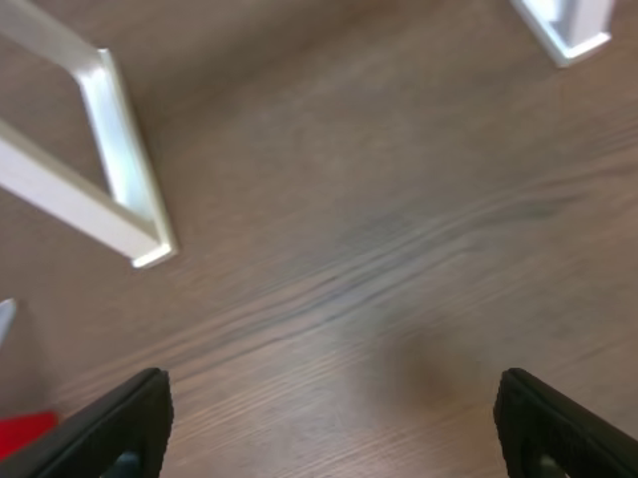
<question>Distance from camera to the point at (81, 76) minus distance to the point at (440, 114): what is it, in millimeters? Number only.</question>
<answer>51</answer>
<question>Distance from camera to the point at (186, 223) minus distance to the point at (509, 314): what is it, in millimeters? Number only.</question>
<answer>61</answer>
<question>Distance from camera to the point at (106, 352) minus distance to the point at (400, 445): what is it, in millimeters? Number only.</question>
<answer>55</answer>
<question>What distance separates the point at (467, 426) from the camera, in millimeters? Number only.</question>
<answer>220</answer>
<question>Measure the point at (186, 223) to the point at (81, 76), straight line. Answer in millimeters. Number only.</question>
<answer>137</answer>
<question>How distant is the point at (440, 114) from the point at (106, 352), in millimeters? Number only.</question>
<answer>257</answer>
